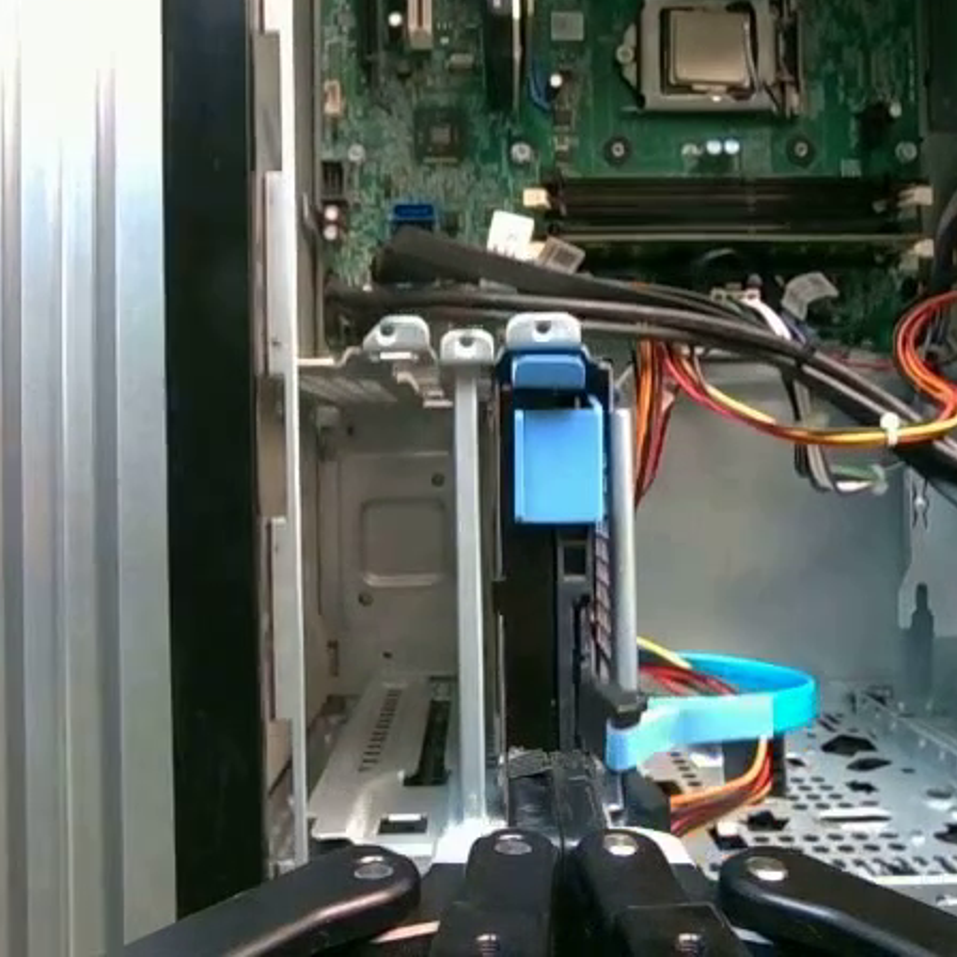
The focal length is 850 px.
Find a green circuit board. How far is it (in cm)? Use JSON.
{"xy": [411, 133], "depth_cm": 33.7}
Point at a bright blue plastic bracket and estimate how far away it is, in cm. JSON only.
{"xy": [778, 701], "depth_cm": 17.3}
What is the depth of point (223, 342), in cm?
17.8
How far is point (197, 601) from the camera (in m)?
0.177
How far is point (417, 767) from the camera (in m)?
0.241
